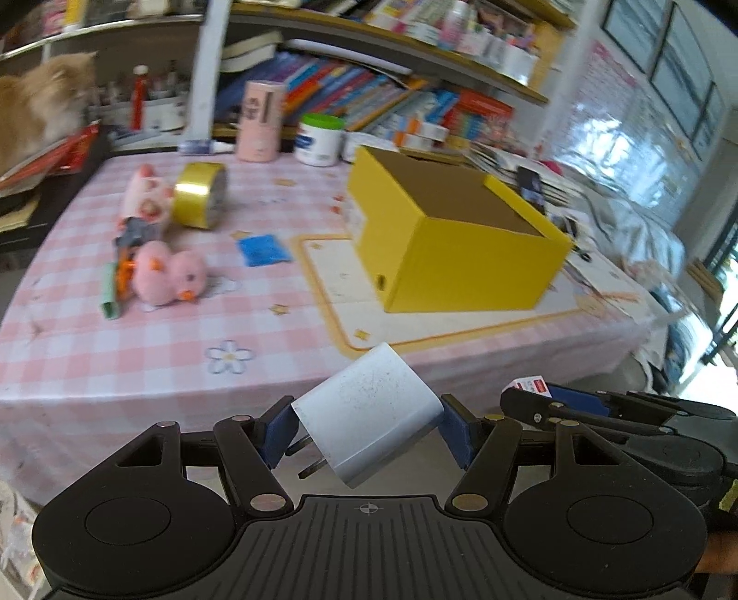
Out of the white plug-in charger at 369,413 and the point at 94,154, closest to the camera is the white plug-in charger at 369,413.
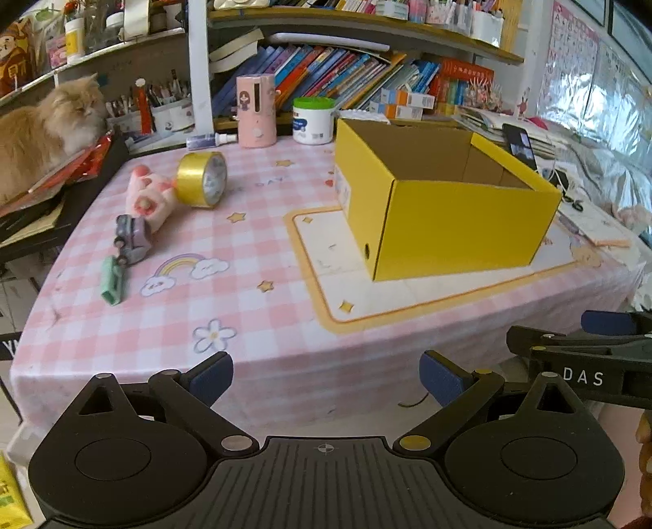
Out of the pink plush toy at 150,197 and the open yellow cardboard box at 460,219, closest to the camera is the open yellow cardboard box.
